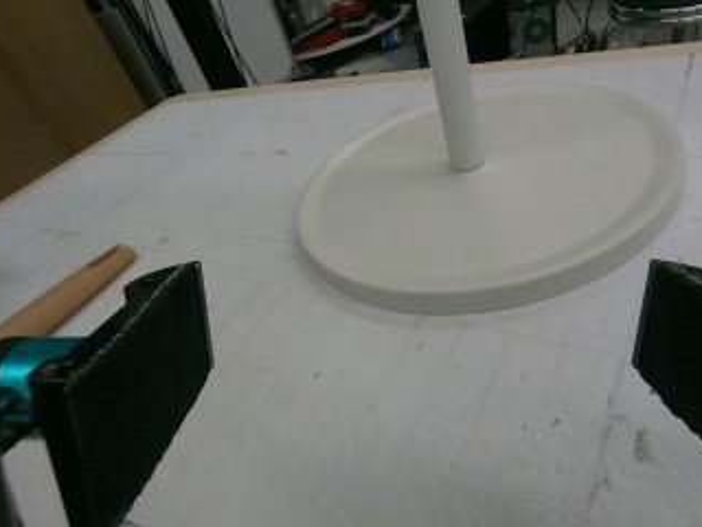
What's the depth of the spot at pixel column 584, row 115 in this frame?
26.7 cm from the camera.
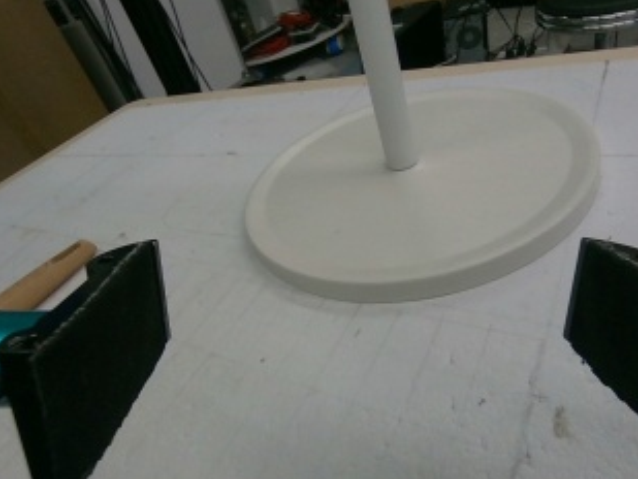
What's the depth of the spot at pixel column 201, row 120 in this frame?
50.4 cm from the camera.
